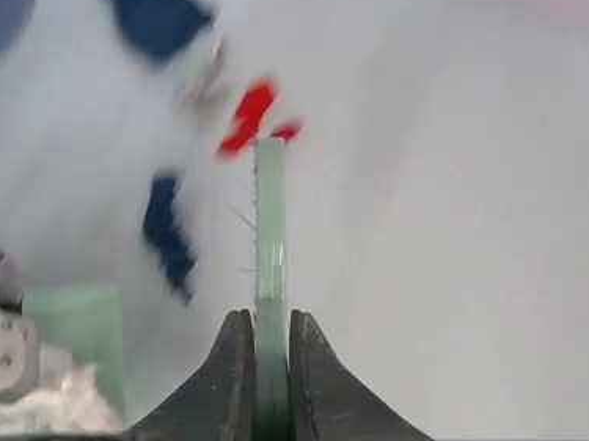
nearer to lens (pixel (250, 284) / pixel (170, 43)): pixel (250, 284)
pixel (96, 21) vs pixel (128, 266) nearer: pixel (128, 266)
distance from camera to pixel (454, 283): 50.4 cm
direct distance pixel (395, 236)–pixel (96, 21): 34.8 cm
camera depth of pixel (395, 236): 51.9 cm
